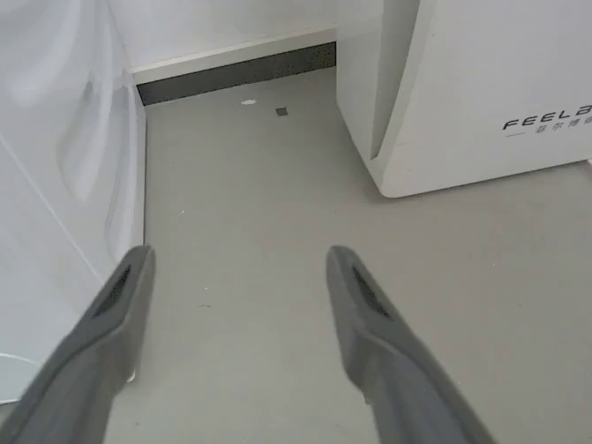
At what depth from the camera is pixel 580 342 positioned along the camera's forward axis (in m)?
0.429

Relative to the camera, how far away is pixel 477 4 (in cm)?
36.1

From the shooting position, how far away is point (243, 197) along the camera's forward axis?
586 mm

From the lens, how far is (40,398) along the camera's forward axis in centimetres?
6.3

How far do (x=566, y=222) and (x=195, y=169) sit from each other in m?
0.466

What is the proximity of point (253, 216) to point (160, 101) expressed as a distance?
35.1 centimetres

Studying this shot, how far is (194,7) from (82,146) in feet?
1.256

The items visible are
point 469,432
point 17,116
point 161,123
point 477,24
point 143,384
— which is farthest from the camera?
point 161,123

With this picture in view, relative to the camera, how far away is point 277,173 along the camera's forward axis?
0.611 meters

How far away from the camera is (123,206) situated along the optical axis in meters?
0.469

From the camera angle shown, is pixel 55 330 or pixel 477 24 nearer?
pixel 55 330

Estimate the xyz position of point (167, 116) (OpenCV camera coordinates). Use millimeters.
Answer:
(-223, -185, 735)

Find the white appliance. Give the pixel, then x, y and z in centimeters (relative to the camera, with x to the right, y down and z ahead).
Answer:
[551,54], at (22.4, -14.8, 41.6)

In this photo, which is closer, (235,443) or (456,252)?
(235,443)

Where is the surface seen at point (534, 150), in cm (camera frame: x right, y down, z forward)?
(26.2, -7.9, 52.2)

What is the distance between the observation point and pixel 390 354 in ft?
0.271

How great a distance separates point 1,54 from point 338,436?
391mm

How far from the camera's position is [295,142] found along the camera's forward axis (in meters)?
0.650
